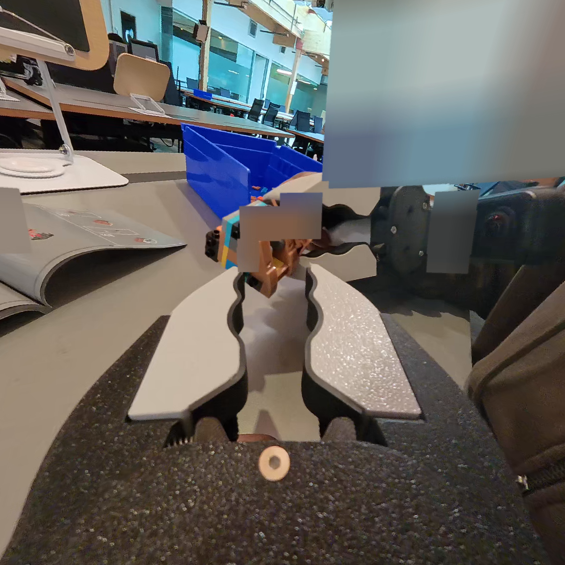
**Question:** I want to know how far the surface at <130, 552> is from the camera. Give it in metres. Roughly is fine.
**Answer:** 0.04 metres.

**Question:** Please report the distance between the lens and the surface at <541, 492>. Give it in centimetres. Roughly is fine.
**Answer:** 14 centimetres.

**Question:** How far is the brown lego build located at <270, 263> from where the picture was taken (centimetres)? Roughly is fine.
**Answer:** 14 centimetres.

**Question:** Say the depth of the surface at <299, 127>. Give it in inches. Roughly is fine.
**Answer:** 176 inches.

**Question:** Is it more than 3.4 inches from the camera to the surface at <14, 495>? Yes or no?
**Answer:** Yes.

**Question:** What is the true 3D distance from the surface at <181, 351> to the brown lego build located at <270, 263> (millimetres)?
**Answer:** 73 millimetres.

